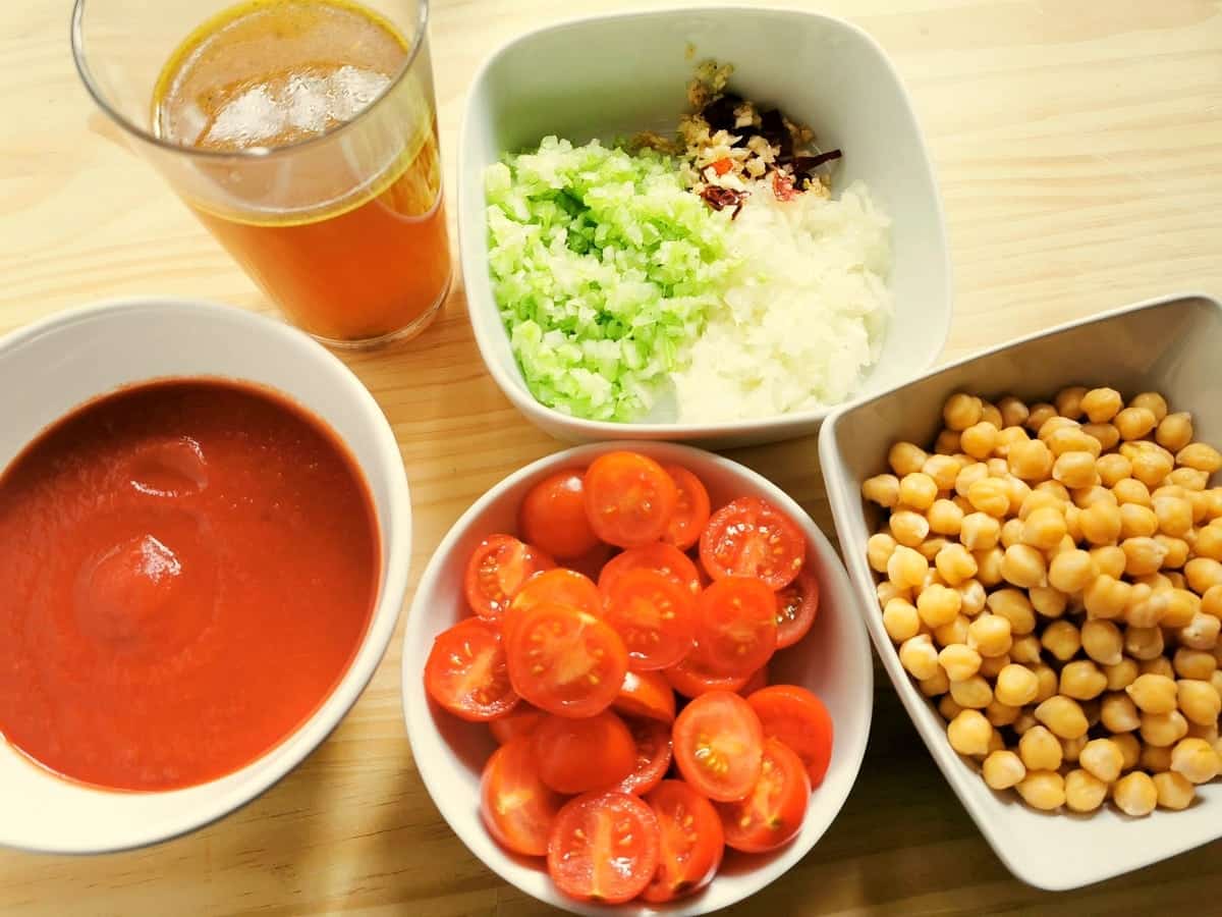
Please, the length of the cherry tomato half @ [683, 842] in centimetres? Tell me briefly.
2.8 cm or so.
